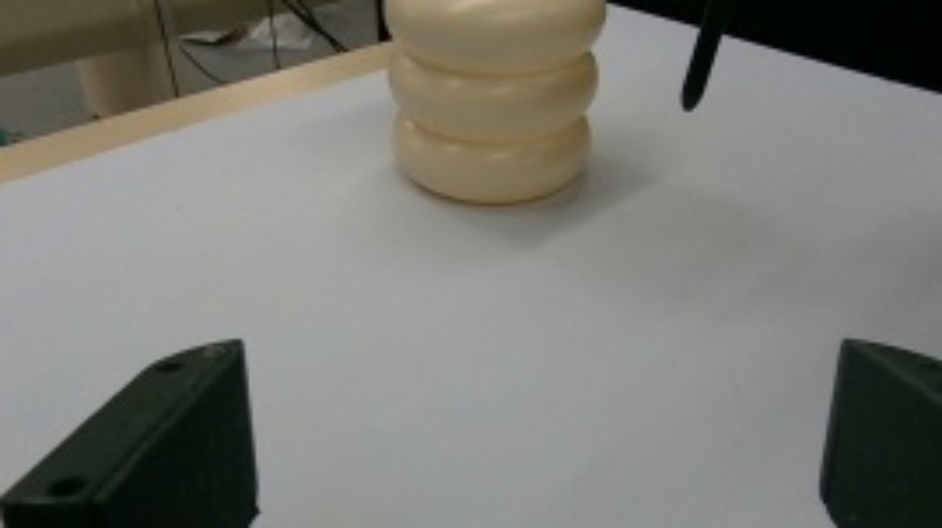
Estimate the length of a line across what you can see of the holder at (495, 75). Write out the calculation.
Physical span ≈ 9.6 cm
Edge pixels: (390, 76), (597, 76)
Span in pixels = 597 - 390 = 207 px
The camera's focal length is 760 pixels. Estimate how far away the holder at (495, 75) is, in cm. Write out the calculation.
Distance from the camera = focal length × physical span / span in pixels = 760 × 9.6 / 207 = 35.2 cm
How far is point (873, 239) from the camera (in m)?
0.359
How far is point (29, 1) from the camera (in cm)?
128.0
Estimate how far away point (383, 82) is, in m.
0.494
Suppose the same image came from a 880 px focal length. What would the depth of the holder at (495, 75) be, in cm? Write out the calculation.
Distance from the camera = focal length × physical span / span in pixels = 880 × 9.6 / 207 = 40.8 cm
